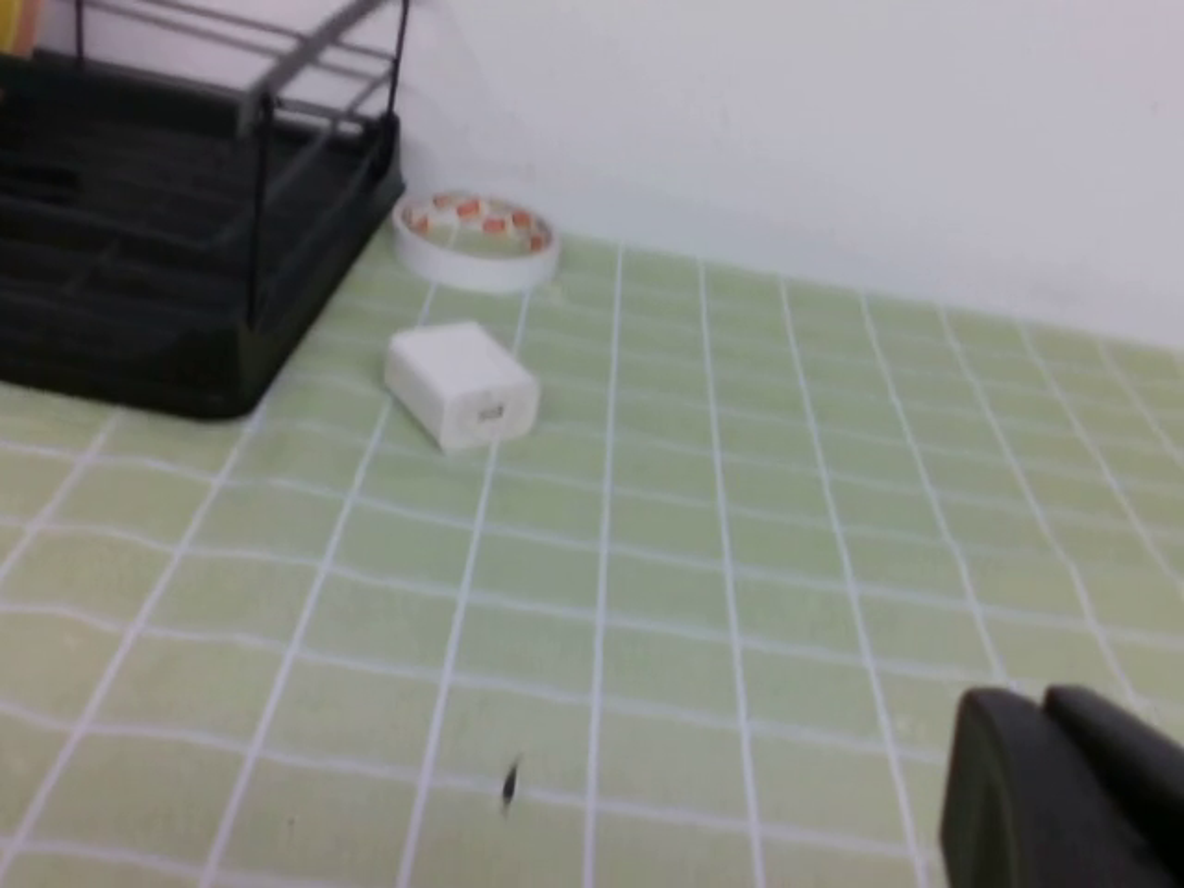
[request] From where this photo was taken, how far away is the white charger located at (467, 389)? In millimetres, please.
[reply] ~463 millimetres
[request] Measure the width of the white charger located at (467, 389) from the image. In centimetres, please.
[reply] ~6.4 centimetres
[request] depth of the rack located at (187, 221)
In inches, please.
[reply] ~21.7 inches
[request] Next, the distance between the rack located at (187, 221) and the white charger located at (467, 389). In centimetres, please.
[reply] ~19.1 centimetres
